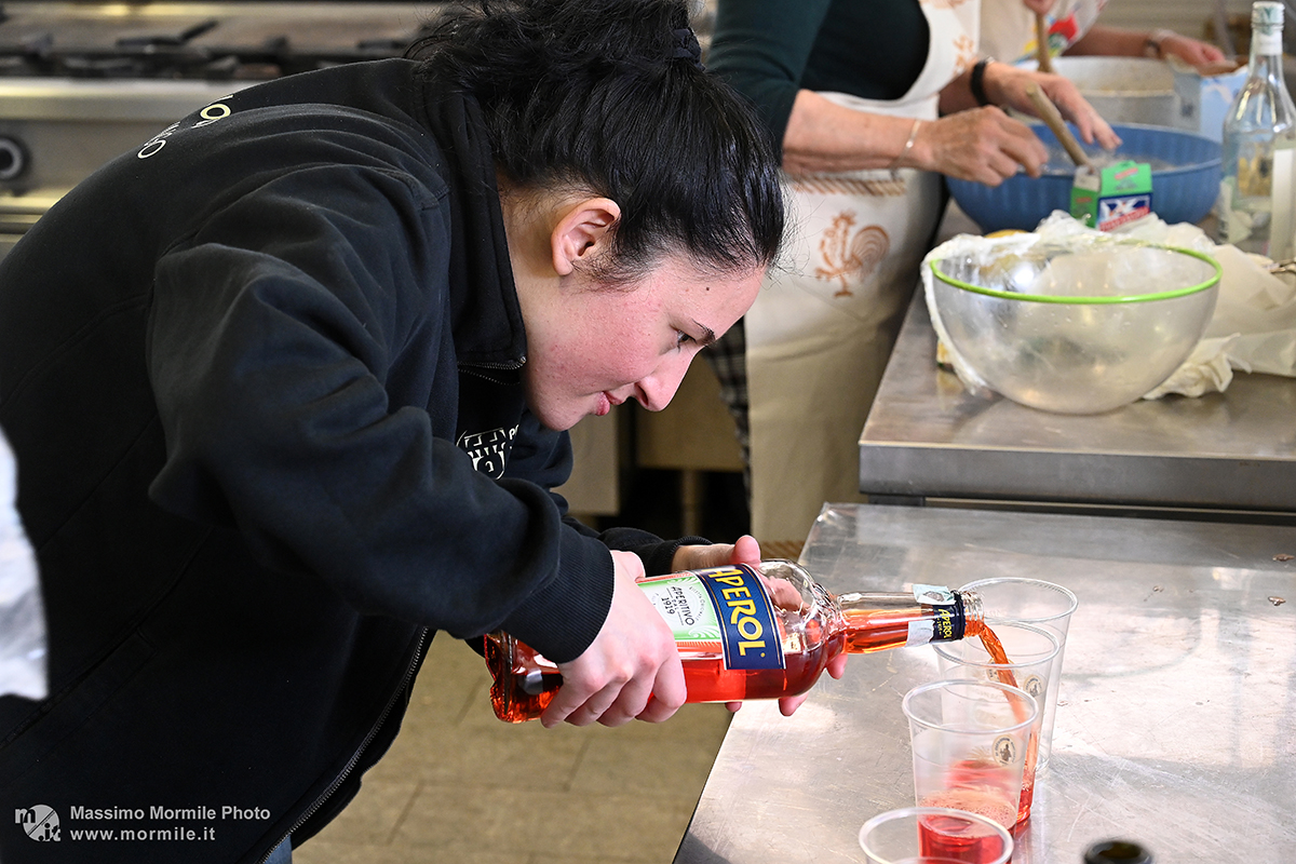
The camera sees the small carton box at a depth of 2.01 meters.
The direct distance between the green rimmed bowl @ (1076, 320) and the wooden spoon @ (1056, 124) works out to 0.42 meters.
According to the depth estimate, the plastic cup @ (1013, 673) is 1.27 meters from the camera.
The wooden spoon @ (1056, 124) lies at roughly 2.06 meters from the camera.
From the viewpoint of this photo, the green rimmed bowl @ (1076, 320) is 1.71 meters away.
